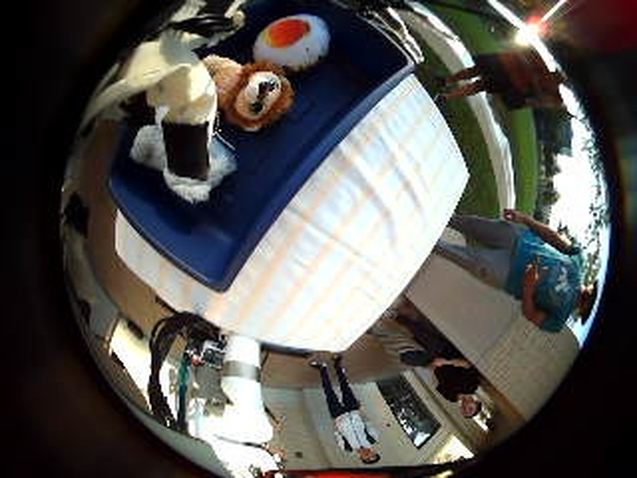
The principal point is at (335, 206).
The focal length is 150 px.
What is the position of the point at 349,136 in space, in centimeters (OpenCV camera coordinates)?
(2.8, -13.9, 22.5)

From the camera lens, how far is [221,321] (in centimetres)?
24.2

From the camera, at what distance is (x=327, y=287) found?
29.6cm

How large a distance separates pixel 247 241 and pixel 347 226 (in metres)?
0.176

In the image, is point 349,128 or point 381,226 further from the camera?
point 381,226

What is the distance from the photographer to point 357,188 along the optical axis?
0.255m

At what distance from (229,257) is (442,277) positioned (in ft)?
6.319

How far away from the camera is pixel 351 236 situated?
278mm

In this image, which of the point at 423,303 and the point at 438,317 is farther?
the point at 423,303

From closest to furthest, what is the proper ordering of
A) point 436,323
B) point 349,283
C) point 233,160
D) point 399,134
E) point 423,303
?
point 233,160 < point 399,134 < point 349,283 < point 436,323 < point 423,303

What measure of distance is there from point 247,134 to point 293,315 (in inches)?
13.89

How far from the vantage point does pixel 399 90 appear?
0.734ft

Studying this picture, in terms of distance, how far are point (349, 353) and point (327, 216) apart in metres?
2.451

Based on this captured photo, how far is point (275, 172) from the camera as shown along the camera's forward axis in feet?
0.663

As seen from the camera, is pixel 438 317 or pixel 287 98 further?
pixel 438 317

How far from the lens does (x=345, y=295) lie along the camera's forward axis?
1.046ft

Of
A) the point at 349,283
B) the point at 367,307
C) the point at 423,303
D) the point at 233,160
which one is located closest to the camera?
the point at 233,160

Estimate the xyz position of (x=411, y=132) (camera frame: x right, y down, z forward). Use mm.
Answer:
(163, -182, 258)

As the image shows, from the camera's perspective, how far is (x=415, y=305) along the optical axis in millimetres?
1435

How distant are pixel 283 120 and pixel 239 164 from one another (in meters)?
0.089

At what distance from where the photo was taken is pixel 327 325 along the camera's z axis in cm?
33.4

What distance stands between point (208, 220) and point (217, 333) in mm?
410

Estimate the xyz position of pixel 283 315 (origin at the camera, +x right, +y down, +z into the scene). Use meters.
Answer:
(-0.106, 0.207, 0.284)
